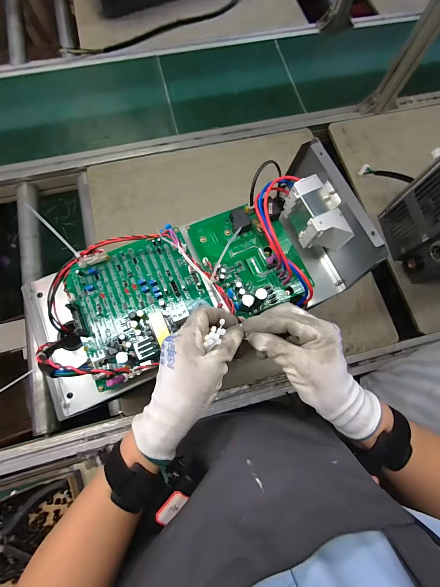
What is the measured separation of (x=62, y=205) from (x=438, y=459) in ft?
5.393

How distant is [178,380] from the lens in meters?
0.248

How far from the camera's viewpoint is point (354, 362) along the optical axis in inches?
22.37

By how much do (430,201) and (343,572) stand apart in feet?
1.931

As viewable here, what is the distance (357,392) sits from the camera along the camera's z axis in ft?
0.867

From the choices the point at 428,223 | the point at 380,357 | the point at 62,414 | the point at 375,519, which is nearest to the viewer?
the point at 375,519

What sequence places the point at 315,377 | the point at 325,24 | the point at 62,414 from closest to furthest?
the point at 315,377 → the point at 62,414 → the point at 325,24

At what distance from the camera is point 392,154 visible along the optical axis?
28.11 inches

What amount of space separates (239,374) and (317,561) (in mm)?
396

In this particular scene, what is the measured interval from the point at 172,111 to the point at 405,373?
0.832 meters

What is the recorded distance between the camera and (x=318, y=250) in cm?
43.9

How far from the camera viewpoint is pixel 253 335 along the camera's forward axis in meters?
0.276

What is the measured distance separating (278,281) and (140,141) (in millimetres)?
583

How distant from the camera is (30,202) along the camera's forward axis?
680 millimetres

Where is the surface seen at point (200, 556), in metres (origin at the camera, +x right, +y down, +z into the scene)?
(-0.012, 0.163, 0.168)

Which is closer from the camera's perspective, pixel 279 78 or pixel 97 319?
pixel 97 319

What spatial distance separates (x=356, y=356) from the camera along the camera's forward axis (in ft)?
1.873

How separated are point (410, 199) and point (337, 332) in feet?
1.529

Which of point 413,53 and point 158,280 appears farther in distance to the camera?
point 413,53

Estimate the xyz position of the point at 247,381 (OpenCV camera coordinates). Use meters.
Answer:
(0.056, 0.180, 0.554)

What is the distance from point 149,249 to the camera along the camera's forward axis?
0.397 meters

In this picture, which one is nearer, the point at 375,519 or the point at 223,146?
the point at 375,519

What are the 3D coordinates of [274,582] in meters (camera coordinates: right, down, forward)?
(0.033, 0.172, 0.161)
